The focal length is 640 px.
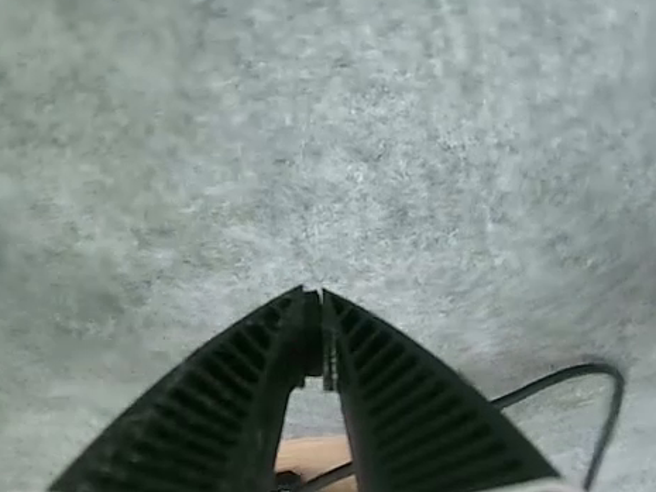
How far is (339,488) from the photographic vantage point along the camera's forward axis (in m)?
0.283

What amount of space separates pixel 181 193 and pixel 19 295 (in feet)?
0.265

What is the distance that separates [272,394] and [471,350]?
0.448 feet

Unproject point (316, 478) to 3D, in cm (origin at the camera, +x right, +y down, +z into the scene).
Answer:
(-0.5, 10.0, 28.0)

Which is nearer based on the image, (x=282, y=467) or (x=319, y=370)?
(x=319, y=370)

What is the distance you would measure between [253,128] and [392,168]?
0.044m

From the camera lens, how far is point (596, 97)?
17.5 cm

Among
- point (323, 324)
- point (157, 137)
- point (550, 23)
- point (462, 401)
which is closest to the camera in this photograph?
point (462, 401)

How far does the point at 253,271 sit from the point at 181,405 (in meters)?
0.123

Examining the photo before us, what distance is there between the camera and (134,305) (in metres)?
0.237

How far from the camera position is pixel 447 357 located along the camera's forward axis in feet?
0.768

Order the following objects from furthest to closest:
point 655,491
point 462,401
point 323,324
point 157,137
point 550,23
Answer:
point 655,491, point 157,137, point 550,23, point 323,324, point 462,401

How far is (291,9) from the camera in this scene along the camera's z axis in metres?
0.170

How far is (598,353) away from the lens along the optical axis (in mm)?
225

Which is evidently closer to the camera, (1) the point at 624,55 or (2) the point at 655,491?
(1) the point at 624,55

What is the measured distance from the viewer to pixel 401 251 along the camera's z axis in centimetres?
21.0

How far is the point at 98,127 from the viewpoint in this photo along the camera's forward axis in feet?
0.649

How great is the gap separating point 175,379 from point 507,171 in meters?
0.124

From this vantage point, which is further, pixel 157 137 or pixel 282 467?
pixel 282 467

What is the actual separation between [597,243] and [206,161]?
0.126 meters

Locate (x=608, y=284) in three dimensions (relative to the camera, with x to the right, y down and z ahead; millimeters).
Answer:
(93, 13, 209)

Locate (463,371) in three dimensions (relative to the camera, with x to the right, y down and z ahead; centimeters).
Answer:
(5.0, 4.6, 23.7)

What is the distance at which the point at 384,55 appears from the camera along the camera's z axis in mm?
174
